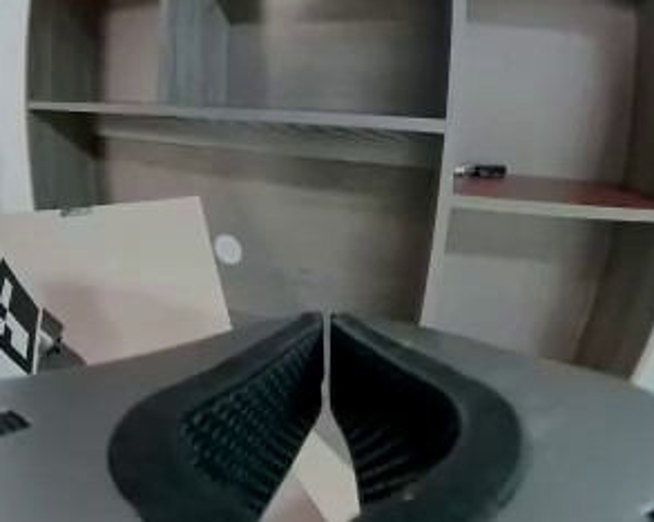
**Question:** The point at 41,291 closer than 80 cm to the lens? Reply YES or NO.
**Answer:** YES

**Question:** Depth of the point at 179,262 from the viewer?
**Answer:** 42.9 cm

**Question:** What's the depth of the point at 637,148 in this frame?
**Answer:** 31.4 cm

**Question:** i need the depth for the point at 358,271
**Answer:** 47.9 cm

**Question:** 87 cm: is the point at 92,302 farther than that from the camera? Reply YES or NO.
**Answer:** NO

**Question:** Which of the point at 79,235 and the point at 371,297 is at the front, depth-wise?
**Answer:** The point at 79,235

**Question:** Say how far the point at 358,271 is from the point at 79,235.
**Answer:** 36.1 cm

